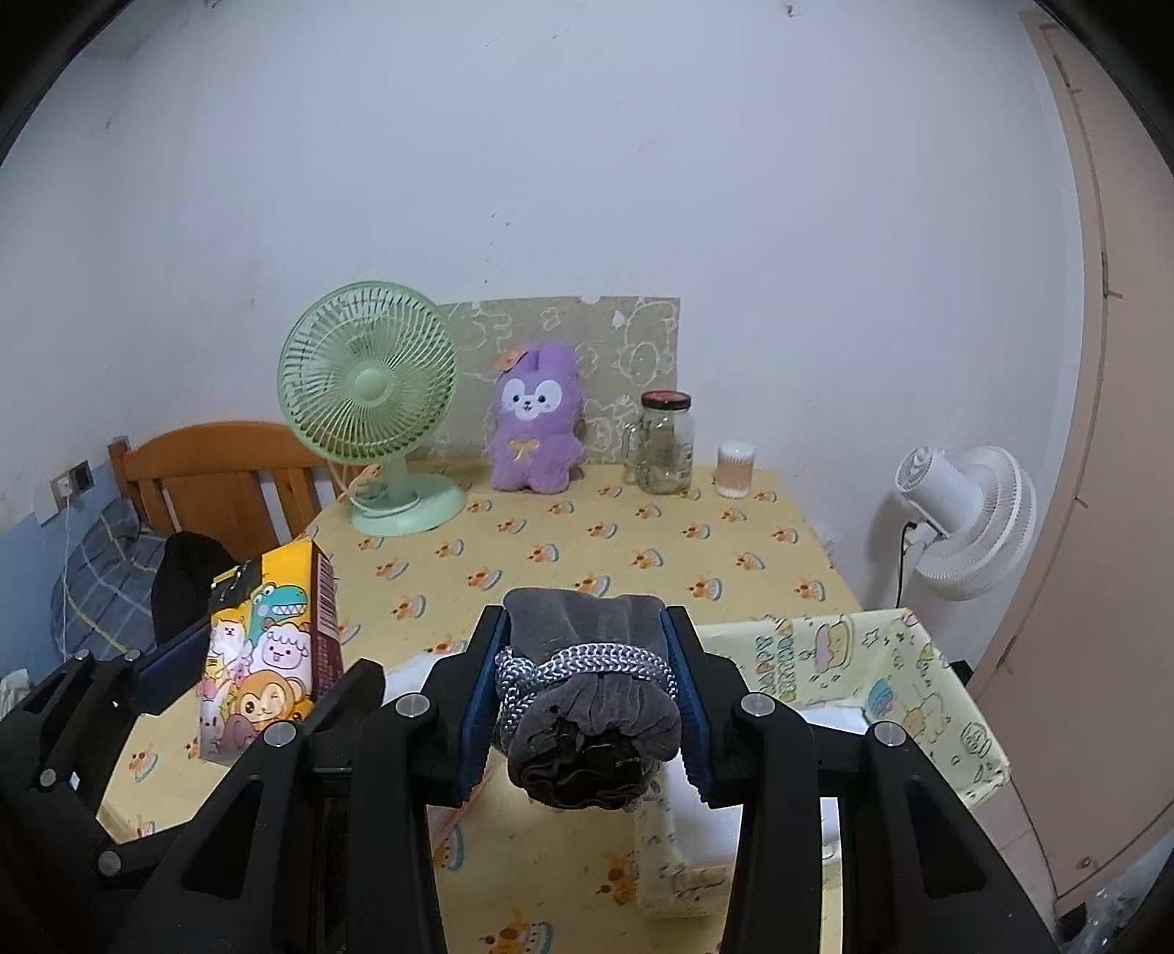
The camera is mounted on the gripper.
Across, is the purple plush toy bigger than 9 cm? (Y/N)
Y
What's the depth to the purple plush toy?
63.9 cm
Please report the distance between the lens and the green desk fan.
42.7 cm
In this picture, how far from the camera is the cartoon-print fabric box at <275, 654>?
10.4 cm
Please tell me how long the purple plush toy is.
22.6 cm
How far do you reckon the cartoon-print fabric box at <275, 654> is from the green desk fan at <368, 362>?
40.3 cm
